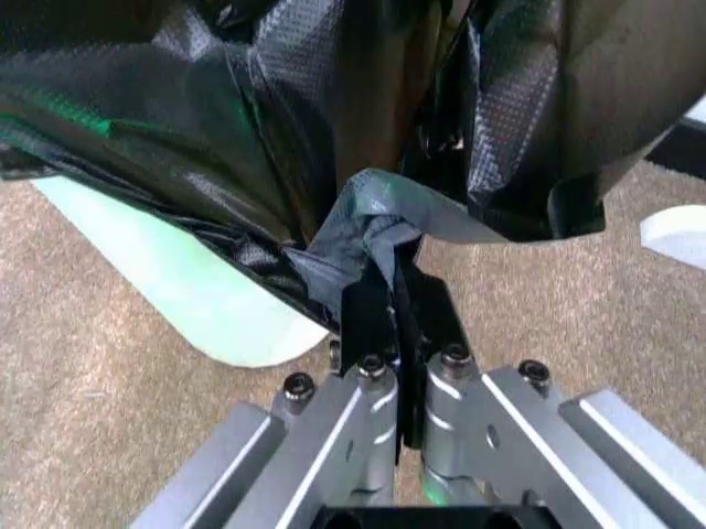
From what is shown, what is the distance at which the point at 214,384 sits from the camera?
312 mm

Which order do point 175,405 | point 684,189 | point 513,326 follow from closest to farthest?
1. point 175,405
2. point 513,326
3. point 684,189

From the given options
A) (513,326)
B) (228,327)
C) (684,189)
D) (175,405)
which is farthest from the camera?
(684,189)

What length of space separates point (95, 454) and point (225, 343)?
130mm

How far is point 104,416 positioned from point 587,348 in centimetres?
45.2

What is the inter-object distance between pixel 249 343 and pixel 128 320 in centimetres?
13.9

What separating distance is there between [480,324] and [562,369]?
84 mm

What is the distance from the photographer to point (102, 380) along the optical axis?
1.009 ft

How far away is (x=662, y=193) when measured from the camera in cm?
43.4

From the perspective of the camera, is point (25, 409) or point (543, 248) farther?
point (543, 248)

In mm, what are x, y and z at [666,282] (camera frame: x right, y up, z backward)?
(350, -11, -391)

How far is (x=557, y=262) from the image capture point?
39.4 cm

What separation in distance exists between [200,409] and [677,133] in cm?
57.2

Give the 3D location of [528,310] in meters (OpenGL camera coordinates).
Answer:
(0.186, -0.032, -0.371)

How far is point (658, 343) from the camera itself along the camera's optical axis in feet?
1.20

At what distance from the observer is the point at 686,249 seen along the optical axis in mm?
389

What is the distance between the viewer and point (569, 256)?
0.40 metres

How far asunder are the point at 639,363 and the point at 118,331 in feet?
1.66

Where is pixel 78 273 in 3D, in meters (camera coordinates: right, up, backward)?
(-0.265, -0.004, -0.345)

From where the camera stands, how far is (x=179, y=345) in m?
0.32

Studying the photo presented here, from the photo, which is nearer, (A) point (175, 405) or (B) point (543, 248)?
(A) point (175, 405)

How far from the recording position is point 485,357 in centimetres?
35.0

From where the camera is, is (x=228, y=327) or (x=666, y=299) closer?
(x=228, y=327)
